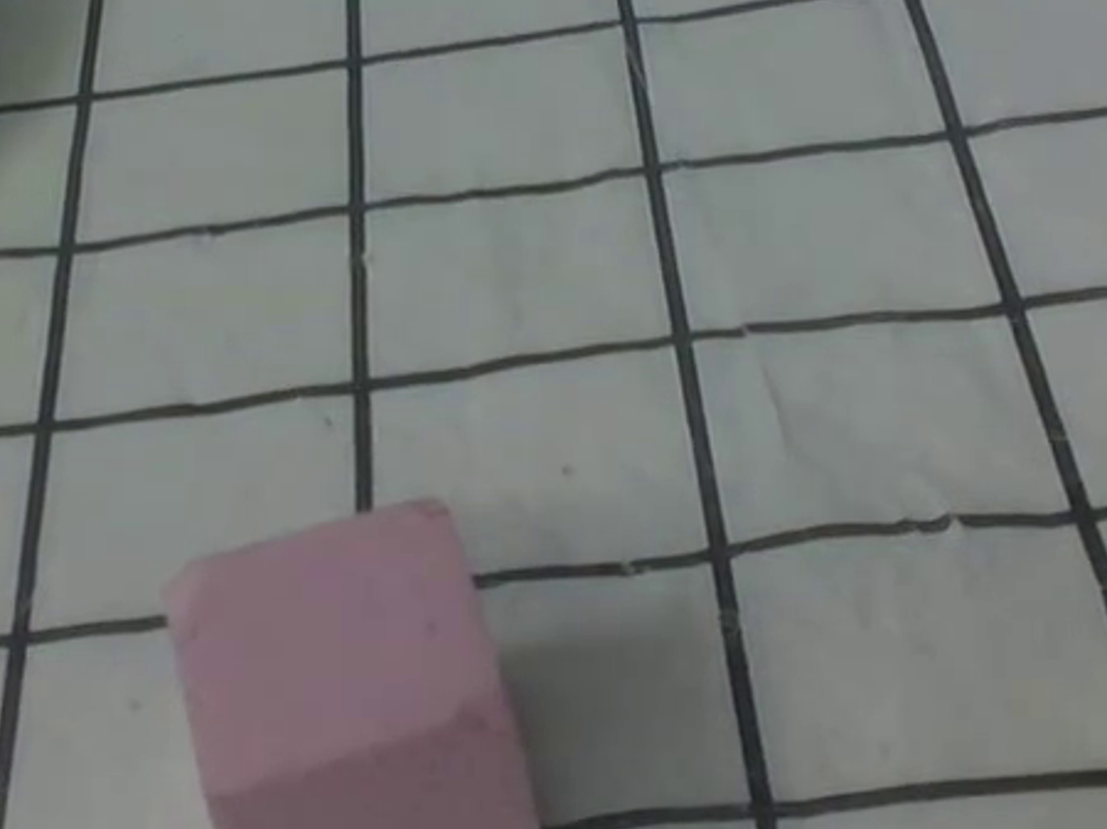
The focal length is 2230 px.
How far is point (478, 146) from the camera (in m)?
0.368
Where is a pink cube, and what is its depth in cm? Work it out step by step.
Location: (355, 719)
Edge pixels: (197, 772), (505, 685)
Size in the image = sqrt((505 - 197)^2 + (772 - 685)^2) = 320 px
Real size: about 3.5 cm
Distance = focal length * real size / size in the image = 2230 * 3.5 / 320 = 24.4 cm
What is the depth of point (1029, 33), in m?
0.369
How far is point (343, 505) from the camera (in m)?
0.315
